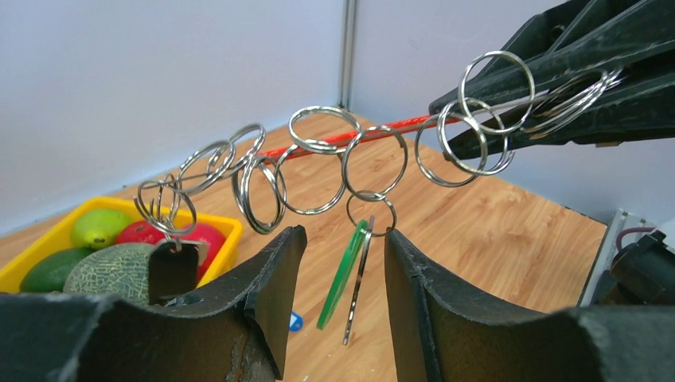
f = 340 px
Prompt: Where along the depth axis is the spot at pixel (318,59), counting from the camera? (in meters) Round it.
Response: About 0.90 meters

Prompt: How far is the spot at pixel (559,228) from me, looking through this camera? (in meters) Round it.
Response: About 0.63 meters

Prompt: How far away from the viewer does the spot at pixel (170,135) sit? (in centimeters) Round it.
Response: About 69 centimeters

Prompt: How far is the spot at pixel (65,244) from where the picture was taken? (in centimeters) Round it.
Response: About 46 centimeters

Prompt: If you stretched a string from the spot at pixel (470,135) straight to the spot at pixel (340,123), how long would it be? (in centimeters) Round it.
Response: About 82 centimeters

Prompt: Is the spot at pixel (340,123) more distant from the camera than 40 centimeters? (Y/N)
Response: Y

